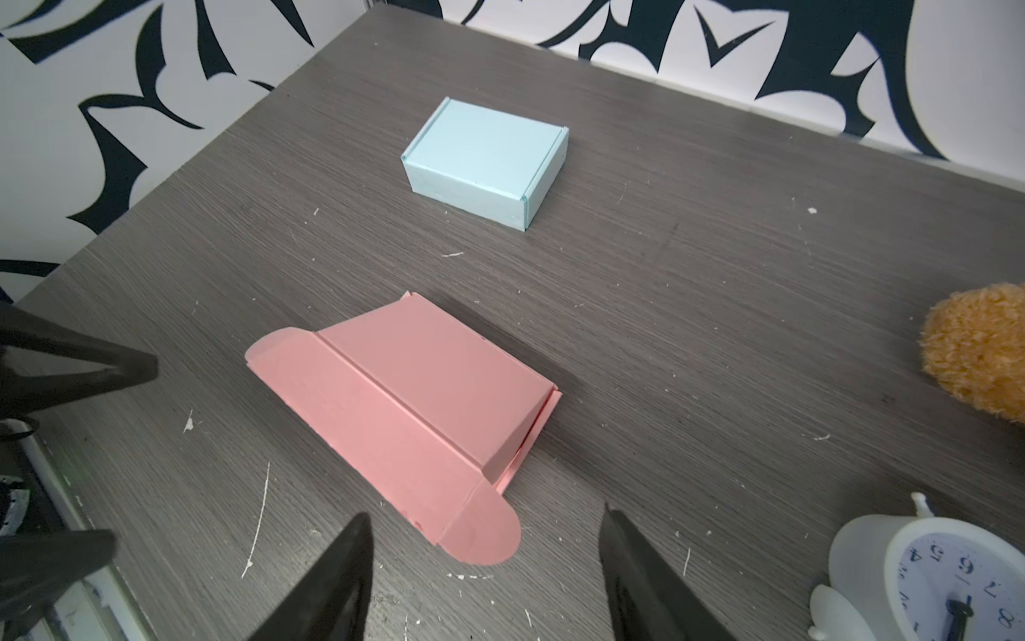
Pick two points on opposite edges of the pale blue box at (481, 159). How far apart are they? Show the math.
Real size ~ 11.1 cm
Opposite edges: (464, 210), (499, 112)
Size in the image = sqrt((499 - 464)**2 + (210 - 112)**2) = 104 px
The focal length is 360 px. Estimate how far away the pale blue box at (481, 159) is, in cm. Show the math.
Distance = focal length * real size / size in the image = 360 * 11.1 / 104 = 38.4 cm
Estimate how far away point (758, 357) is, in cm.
29.6
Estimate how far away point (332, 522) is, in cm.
28.5
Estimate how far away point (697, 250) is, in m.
0.34
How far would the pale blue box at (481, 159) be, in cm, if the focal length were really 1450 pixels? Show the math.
Distance = focal length * real size / size in the image = 1450 * 11.1 / 104 = 154.8 cm
